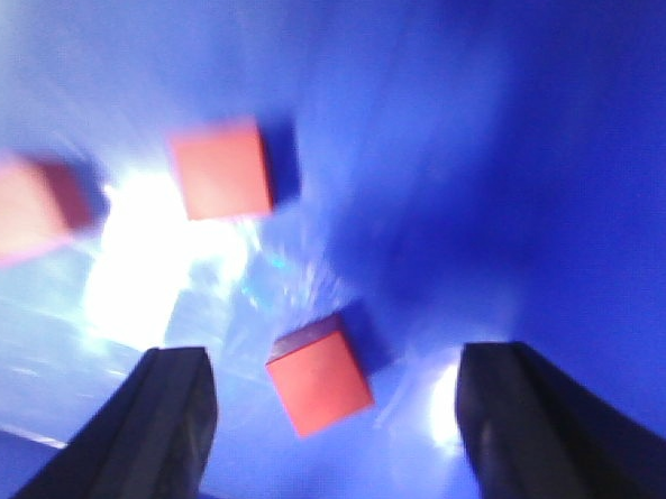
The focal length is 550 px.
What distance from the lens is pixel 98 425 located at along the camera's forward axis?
0.09 meters

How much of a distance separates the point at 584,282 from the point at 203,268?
13.3 centimetres

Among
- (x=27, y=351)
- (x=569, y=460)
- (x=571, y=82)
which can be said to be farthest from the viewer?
(x=27, y=351)

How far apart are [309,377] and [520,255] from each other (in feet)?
0.29

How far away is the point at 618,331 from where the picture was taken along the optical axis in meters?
0.17

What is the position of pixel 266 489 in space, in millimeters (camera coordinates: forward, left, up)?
(228, 27, -97)

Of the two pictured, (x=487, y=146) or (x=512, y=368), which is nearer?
(x=512, y=368)

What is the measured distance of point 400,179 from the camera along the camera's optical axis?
21.3cm

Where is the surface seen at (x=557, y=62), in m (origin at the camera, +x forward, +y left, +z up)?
(0.198, -0.080, 0.067)

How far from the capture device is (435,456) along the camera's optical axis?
22.1 centimetres

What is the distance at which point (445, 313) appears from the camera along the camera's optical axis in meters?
0.21

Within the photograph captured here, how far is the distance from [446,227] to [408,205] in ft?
0.06

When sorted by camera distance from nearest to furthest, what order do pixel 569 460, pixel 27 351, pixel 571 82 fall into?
pixel 569 460
pixel 571 82
pixel 27 351

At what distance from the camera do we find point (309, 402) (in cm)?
18.3

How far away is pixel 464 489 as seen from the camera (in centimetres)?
21.9

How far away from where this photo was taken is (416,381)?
0.22 meters

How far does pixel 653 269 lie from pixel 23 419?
0.775 feet

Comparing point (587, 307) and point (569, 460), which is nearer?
point (569, 460)

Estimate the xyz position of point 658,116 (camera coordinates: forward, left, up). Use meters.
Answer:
(0.174, -0.101, 0.042)

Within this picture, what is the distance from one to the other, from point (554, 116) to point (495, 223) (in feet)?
0.14

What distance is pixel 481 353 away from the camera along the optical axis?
0.349 feet

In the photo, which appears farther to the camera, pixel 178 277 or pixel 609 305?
pixel 178 277

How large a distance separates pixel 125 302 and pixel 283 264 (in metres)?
0.06
